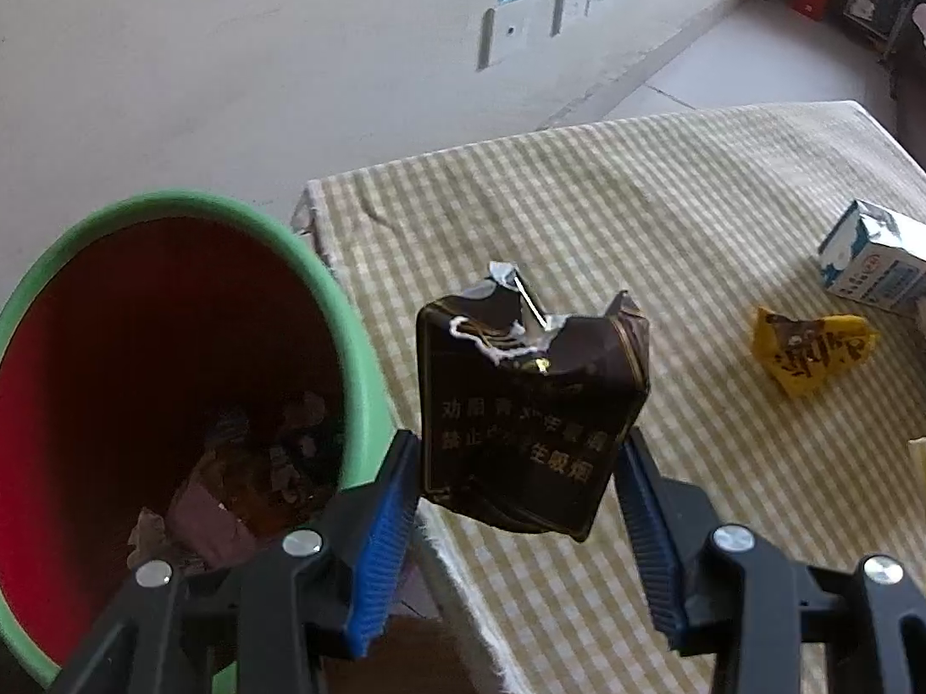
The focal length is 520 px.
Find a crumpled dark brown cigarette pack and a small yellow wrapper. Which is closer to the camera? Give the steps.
Crumpled dark brown cigarette pack: pixel (532, 415), depth ≈ 10.7 cm
Small yellow wrapper: pixel (812, 356), depth ≈ 23.5 cm
Depths: 10.7 < 23.5
Answer: crumpled dark brown cigarette pack
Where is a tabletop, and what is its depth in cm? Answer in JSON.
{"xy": [693, 220], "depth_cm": 29.9}
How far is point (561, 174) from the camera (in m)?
0.307
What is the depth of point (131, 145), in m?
0.285
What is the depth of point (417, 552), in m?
0.186
